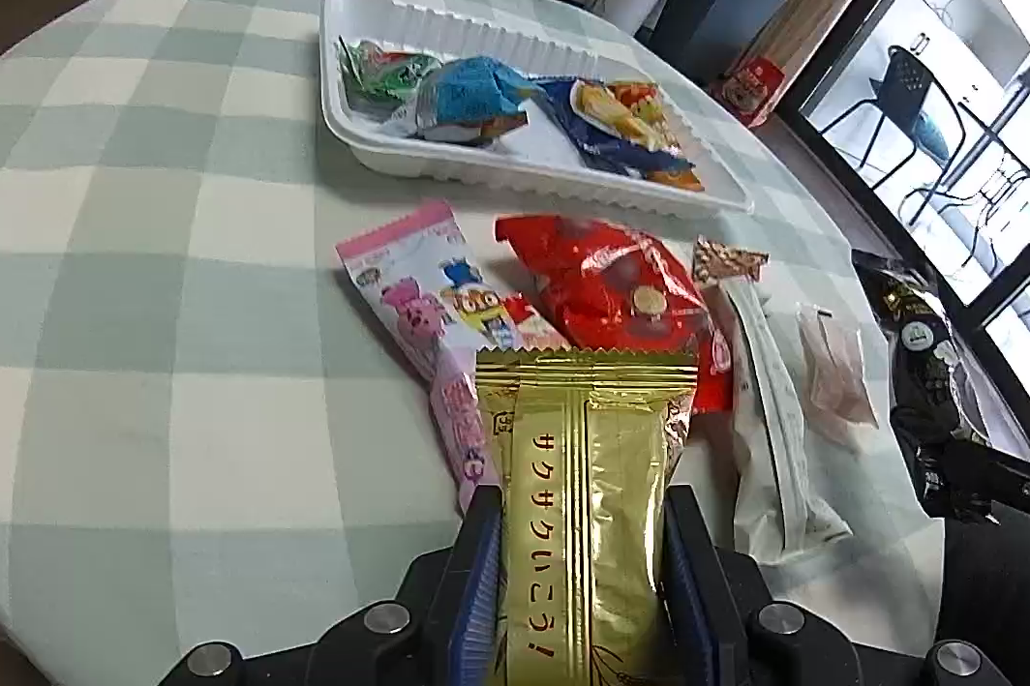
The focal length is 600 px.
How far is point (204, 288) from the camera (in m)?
0.185
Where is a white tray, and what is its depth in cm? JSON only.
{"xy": [404, 159], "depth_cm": 26.3}
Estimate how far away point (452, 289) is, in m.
0.208
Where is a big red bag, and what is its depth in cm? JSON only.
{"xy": [608, 285], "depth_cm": 23.8}
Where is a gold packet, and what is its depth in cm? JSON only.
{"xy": [587, 429], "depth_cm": 11.9}
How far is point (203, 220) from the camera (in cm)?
20.2
